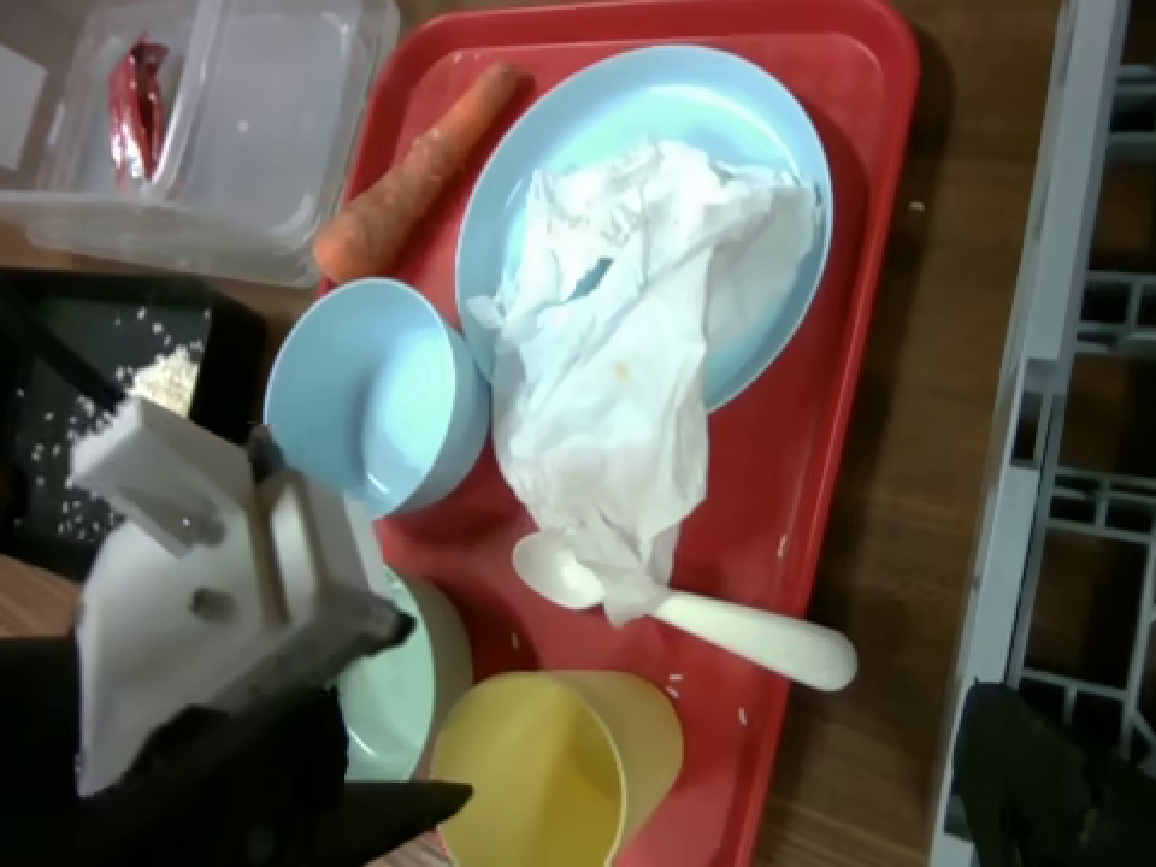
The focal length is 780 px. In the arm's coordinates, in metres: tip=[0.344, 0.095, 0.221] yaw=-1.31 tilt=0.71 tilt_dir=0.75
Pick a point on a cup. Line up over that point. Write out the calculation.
Cup: pixel (559, 738)
Spot straight below the gripper: (868, 621)
Error right in the picture ≈ -0.124 m
Error up in the picture ≈ -0.050 m
Picture right, in the arm's axes = (cos(yaw), sin(yaw)) = (cos(-1.31), sin(-1.31)) = (0.258, -0.966)
Picture up, in the arm's axes = (-sin(yaw), cos(yaw)) = (0.966, 0.258)
Move = error right · picture right + error up · picture up = -0.124 · (0.258, -0.966) + (-0.050) · (0.966, 0.258) = (-0.080, 0.107) m
Goal = tip + move = (0.344, 0.095) + (-0.080, 0.107) = (0.264, 0.202) m
Length of the move = √((-0.080)² + 0.107²) = 0.134 m
Lined up before moving (within 0.02 m)? 0.134 ≥ 0.02, so no
